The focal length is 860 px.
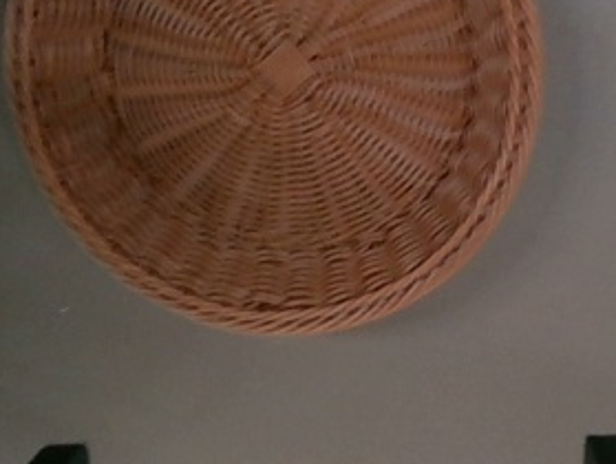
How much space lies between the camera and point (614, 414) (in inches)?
21.36

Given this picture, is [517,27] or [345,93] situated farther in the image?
[345,93]

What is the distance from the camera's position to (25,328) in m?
0.61

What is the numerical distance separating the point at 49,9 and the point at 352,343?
0.882 ft

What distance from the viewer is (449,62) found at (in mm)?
490

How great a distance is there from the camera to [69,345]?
0.61m

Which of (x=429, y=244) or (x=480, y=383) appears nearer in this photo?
(x=429, y=244)

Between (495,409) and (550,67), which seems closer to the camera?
(550,67)

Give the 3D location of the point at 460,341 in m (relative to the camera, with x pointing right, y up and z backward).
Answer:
(0.098, -0.070, -0.550)

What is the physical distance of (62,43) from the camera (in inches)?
20.21

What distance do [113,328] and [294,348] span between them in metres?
0.12

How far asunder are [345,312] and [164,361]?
146mm

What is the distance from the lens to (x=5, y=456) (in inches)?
25.27

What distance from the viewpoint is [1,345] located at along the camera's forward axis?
24.35 inches

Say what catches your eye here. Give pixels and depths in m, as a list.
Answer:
- basket [277,62]: 0.516 m

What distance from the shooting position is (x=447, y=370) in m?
0.56

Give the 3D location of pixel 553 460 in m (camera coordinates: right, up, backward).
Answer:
(0.162, -0.151, -0.560)
